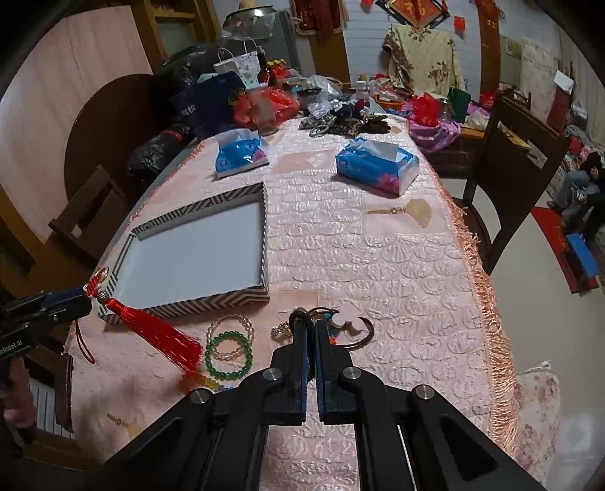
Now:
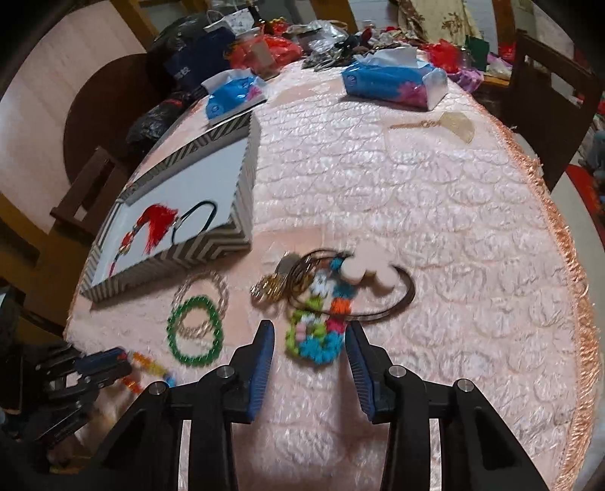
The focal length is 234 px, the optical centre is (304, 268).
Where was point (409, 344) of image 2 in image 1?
[370, 362]
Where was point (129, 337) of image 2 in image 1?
[159, 358]
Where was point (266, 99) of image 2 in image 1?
[268, 162]
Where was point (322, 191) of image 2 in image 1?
[317, 264]
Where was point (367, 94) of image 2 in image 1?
[353, 177]
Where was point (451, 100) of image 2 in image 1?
[418, 184]
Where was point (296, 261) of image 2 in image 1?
[304, 314]
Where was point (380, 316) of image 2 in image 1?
[353, 346]
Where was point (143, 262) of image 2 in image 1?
[183, 302]
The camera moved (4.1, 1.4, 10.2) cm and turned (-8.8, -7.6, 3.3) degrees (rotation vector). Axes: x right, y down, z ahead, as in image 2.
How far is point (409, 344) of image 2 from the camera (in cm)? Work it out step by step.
Same point in image 1: (370, 362)
Lens distortion: too large to triangulate
Depth by eye ~ 12.2 cm
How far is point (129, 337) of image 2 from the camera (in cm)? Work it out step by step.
Same point in image 1: (159, 358)
Lens distortion: too large to triangulate
Depth by eye ~ 20.4 cm
